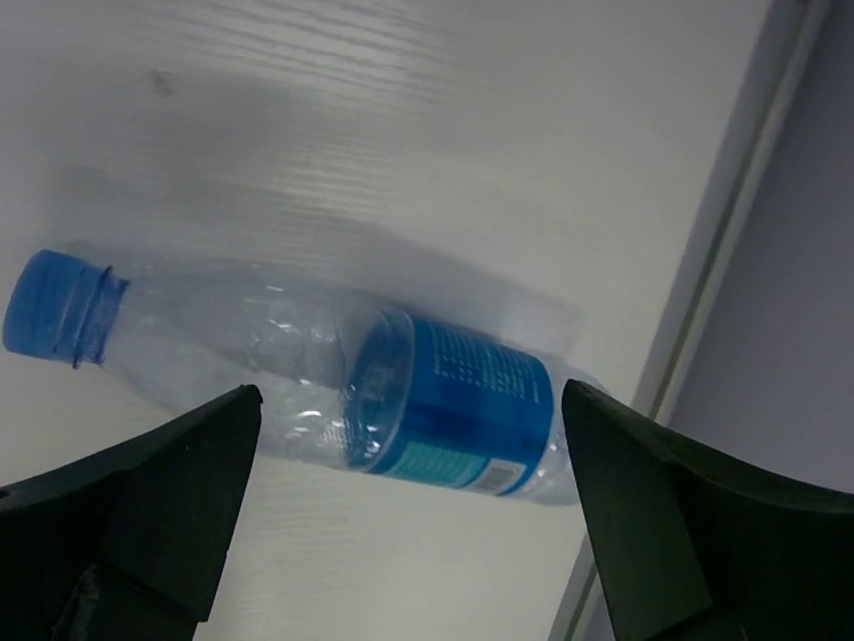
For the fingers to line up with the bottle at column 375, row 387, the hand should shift 1.5cm to the left.
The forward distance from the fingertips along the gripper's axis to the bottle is 2.6cm.
